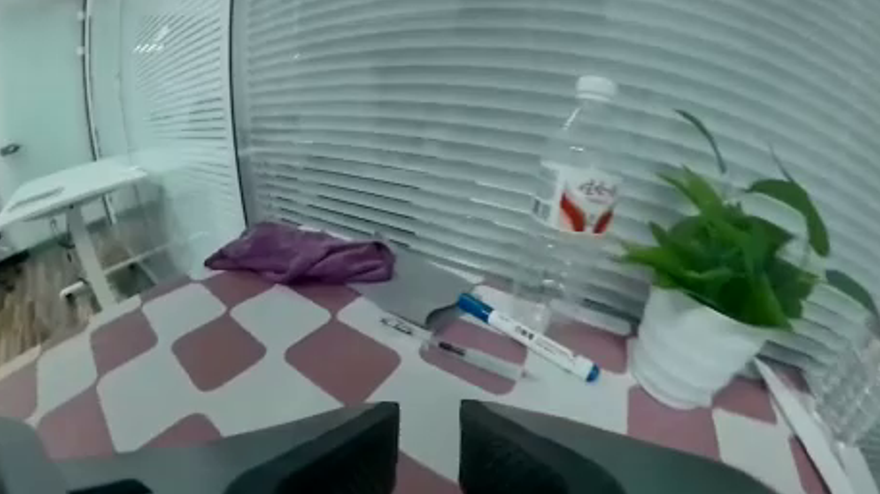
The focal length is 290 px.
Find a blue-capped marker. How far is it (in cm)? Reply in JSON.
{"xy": [576, 363], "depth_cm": 22.0}
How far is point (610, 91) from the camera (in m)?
0.19
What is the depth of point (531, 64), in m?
0.28
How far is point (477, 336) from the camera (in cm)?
26.2
